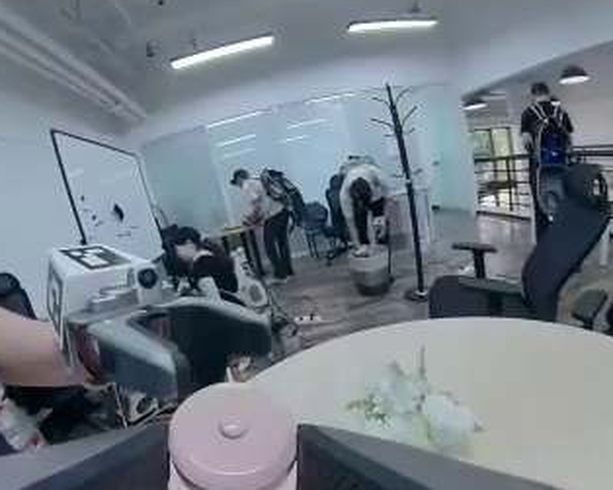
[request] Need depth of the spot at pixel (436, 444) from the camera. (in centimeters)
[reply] I'd estimate 34.9 centimeters.
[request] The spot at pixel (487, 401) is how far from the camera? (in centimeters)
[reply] Close to 43.5 centimeters.
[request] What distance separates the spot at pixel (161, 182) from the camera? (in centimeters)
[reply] I'd say 427.2 centimeters.
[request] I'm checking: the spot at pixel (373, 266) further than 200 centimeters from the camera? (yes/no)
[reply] yes
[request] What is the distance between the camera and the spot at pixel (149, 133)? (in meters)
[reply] The spot at pixel (149, 133) sits about 4.082 meters away.
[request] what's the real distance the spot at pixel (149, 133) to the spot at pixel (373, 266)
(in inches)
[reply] About 150.9 inches, straight-line.
